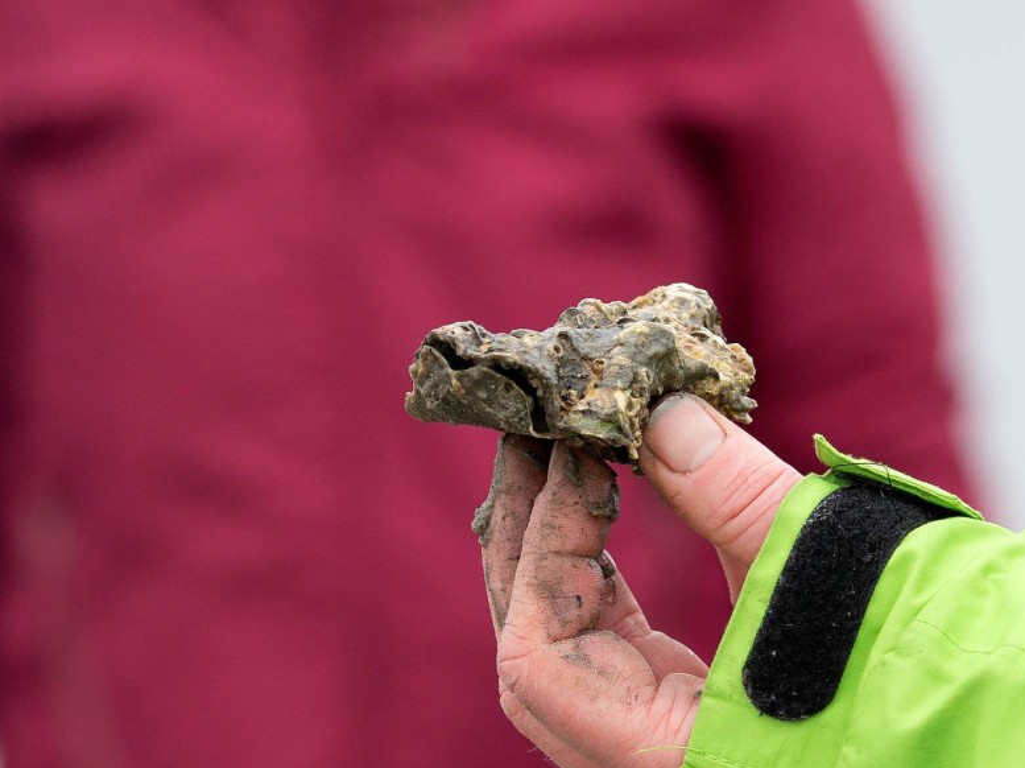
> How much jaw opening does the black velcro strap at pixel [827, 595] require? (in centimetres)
Roughly 2.2 cm.
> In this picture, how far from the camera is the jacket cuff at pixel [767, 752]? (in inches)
Roughly 27.3 in.
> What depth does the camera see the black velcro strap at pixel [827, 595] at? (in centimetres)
Roughly 69.5 cm.
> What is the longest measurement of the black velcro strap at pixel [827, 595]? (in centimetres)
Roughly 6.2 cm.
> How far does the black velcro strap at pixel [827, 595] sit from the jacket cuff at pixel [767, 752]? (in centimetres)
Roughly 4.1 cm.
